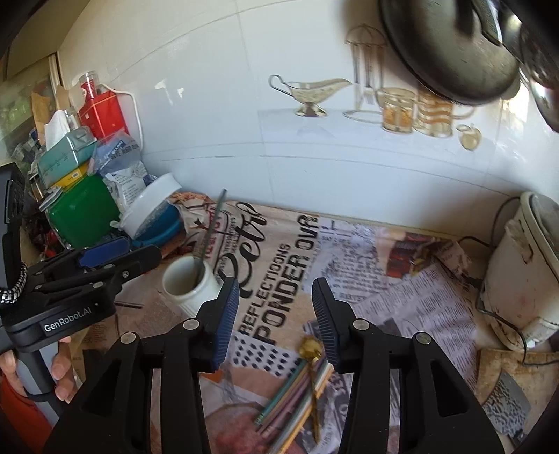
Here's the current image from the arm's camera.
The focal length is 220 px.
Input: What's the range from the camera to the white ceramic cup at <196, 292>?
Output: About 29.7cm.
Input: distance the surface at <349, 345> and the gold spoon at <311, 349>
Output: My estimate is 26.6cm.
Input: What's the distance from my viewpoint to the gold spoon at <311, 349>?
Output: It's roughly 29.4cm from the lens.
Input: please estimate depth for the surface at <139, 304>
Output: It's about 39.6cm away.
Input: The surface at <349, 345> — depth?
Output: It's 7.0cm away.
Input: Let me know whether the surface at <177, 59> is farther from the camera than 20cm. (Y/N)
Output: Y
